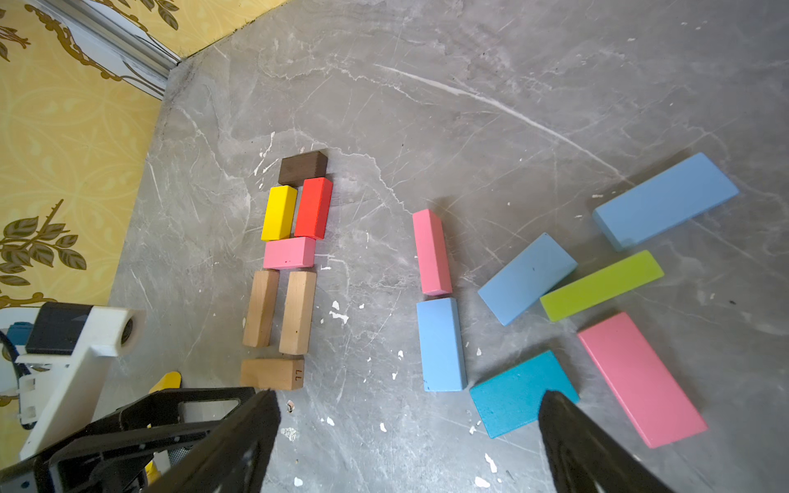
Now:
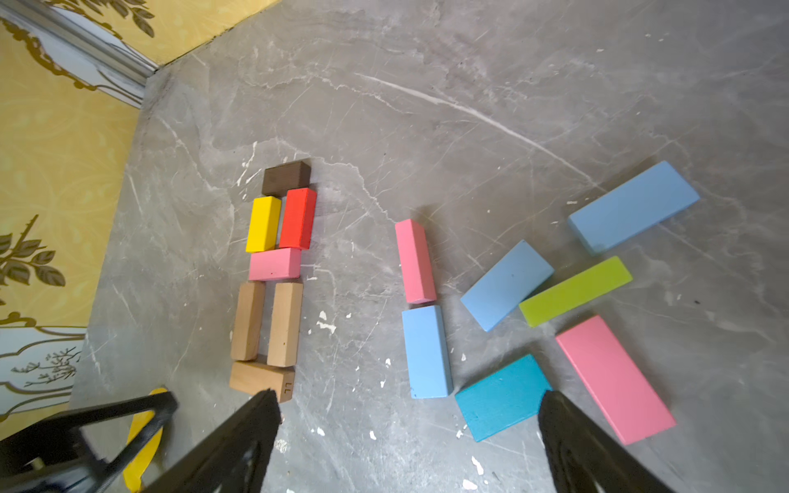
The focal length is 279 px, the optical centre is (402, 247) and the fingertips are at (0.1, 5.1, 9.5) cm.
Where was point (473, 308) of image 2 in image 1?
[490, 301]
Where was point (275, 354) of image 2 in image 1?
[287, 342]
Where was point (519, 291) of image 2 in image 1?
[540, 285]
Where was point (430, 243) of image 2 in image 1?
[447, 235]
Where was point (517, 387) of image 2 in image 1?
[535, 384]
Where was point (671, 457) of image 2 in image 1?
[700, 464]
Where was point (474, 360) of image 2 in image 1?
[490, 355]
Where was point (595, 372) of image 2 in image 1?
[619, 371]
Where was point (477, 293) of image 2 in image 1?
[495, 286]
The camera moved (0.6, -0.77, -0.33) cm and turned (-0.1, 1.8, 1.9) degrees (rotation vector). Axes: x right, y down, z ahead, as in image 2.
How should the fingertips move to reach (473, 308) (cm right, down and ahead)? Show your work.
In image 1: (490, 301)
Lens distortion: small, but non-square pixels can throw off triangulation
Estimated depth ~ 20.3 cm
Right of the camera ~ 5.2 cm
Down from the camera ~ 4.1 cm
Offset = (right, down, depth) - fingertips = (5.2, 4.1, 20.3) - (0.1, 5.1, 9.5) = (5.1, -1.0, 10.8) cm
If I closed now, would that point be between the fingertips? no
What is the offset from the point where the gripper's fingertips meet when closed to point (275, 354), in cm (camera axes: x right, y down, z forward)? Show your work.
In image 1: (287, 342)
Lens distortion: small
Corrected for the turn = (287, 342) rotated by (0.1, -1.8, -1.9) degrees = (280, 347)
Disparity in y = 347 - 354 = -7 px, too small to triangulate
Estimated depth ~ 26.9 cm
Right of the camera ~ -12.3 cm
Down from the camera ~ 9.7 cm
Offset = (right, down, depth) - fingertips = (-12.3, 9.7, 26.9) - (0.1, 5.1, 9.5) = (-12.4, 4.6, 17.4) cm
If I closed now, would that point be between the fingertips? no
